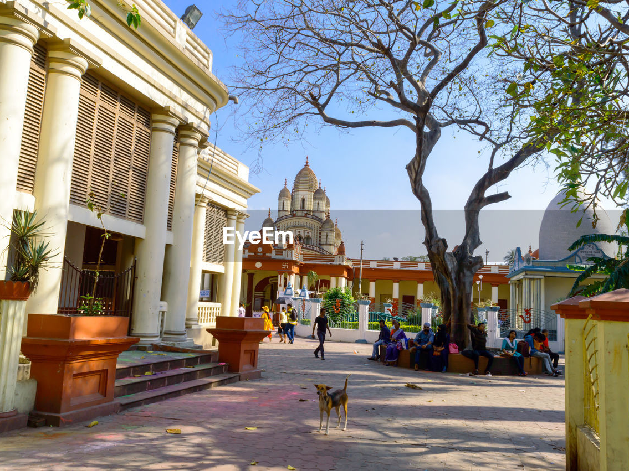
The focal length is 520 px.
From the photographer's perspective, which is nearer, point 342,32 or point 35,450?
point 35,450

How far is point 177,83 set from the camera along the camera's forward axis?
34.6ft

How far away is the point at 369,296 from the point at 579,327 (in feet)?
127

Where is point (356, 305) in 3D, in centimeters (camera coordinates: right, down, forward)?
(225, 378, 2804)

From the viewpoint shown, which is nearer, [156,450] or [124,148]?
[156,450]

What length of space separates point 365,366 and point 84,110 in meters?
9.05

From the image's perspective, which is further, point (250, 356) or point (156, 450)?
point (250, 356)

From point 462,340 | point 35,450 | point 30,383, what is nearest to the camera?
point 35,450

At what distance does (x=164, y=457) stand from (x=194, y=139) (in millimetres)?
7844

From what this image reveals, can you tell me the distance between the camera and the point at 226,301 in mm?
17364

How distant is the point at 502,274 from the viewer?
41746 millimetres

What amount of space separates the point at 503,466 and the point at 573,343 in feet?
4.44

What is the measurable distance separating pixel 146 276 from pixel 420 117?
23.9ft

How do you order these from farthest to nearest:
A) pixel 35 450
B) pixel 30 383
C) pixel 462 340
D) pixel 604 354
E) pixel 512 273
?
pixel 512 273, pixel 462 340, pixel 30 383, pixel 35 450, pixel 604 354

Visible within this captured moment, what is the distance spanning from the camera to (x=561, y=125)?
7.08 m

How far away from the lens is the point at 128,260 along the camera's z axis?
10720 mm

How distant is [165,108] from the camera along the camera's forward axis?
1008 cm

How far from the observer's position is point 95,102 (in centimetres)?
872

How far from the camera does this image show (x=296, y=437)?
5.63 m

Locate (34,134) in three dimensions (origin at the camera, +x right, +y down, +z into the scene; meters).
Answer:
(-3.97, -1.44, 7.32)

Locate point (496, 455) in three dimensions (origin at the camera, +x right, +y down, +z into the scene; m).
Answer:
(1.87, 2.27, 5.34)

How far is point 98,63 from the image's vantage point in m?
8.10

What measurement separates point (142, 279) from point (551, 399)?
7.98m
